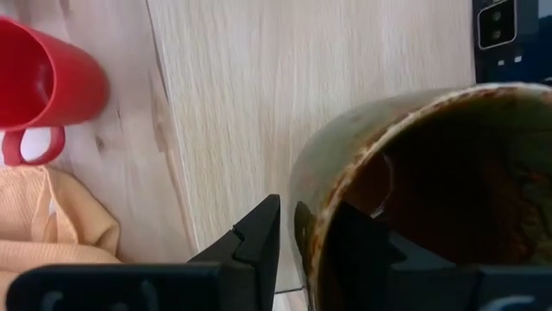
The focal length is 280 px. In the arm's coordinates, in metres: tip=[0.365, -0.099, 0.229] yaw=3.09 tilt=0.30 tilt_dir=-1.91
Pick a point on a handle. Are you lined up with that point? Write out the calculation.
Handle: at (14, 160)
Spot straight below the gripper: (304, 206)
Gap right in the image ≈ -0.222 m
Gap up in the image ≈ 0.012 m
Image right, in the arm's axes = (cos(yaw), sin(yaw)) = (cos(3.09), sin(3.09)) = (-0.999, 0.052)
Image up, in the arm's axes = (-sin(yaw), cos(yaw)) = (-0.052, -0.999)
Move = gap right × image right + gap up × image up = -0.222 × (-0.999, 0.052) + 0.012 × (-0.052, -0.999) = (0.221, -0.024) m
Target = tip + move = (0.365, -0.099) + (0.221, -0.024) = (0.586, -0.123) m
Distance to move = √(0.221² + (-0.024)²) = 0.222 m
Lined up (within 0.02 m)? 0.222 ≥ 0.02, so no
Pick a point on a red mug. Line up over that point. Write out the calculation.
Red mug: at (54, 85)
Spot straight below the gripper: (304, 206)
Gap right in the image ≈ -0.174 m
Gap up in the image ≈ 0.070 m
Image right, in the arm's axes = (cos(yaw), sin(yaw)) = (cos(3.09), sin(3.09)) = (-0.999, 0.052)
Image up, in the arm's axes = (-sin(yaw), cos(yaw)) = (-0.052, -0.999)
Move = gap right × image right + gap up × image up = -0.174 × (-0.999, 0.052) + 0.070 × (-0.052, -0.999) = (0.170, -0.079) m
Target = tip + move = (0.365, -0.099) + (0.170, -0.079) = (0.535, -0.178) m
Distance to move = √(0.170² + (-0.079)²) = 0.187 m
Already lined up (within 0.02 m)? 0.187 ≥ 0.02, so no
